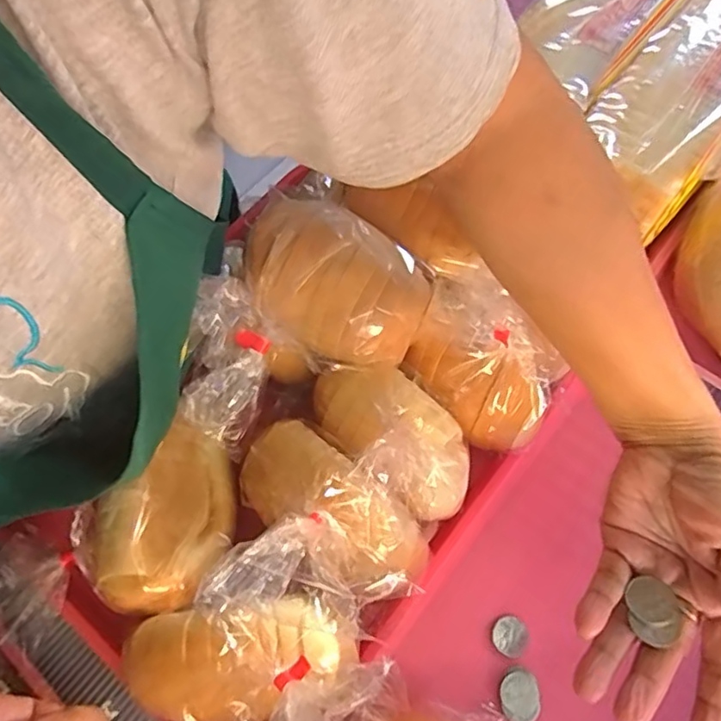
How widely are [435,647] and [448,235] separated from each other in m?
0.27

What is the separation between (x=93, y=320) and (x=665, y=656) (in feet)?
1.03

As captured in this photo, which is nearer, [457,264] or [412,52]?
[412,52]

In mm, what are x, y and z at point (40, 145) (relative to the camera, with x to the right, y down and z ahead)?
(-102, -69, 189)

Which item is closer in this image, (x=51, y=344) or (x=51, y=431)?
(x=51, y=344)

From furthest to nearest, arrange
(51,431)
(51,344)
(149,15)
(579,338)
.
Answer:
(579,338), (51,431), (51,344), (149,15)

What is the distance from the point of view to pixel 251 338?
382 millimetres

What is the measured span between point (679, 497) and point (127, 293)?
0.957ft

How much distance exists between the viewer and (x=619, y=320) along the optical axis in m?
0.31

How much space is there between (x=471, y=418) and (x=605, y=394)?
0.09m

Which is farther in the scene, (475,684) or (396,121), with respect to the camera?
(475,684)

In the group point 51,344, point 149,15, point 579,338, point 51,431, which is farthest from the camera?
point 579,338

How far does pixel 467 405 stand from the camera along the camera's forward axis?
0.40 meters

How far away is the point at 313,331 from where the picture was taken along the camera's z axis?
0.37 meters

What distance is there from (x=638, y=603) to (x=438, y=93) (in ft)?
0.89

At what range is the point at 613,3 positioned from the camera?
48.5cm

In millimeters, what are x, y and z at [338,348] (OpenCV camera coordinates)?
(-13, -8, 369)

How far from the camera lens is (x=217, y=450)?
0.41 meters

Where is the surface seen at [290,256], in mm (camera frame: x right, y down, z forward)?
(-42, -63, 363)

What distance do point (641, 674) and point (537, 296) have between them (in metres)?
0.20

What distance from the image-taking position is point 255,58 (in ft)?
0.65

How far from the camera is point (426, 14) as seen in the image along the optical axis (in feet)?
0.69

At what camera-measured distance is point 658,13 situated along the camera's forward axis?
484 millimetres
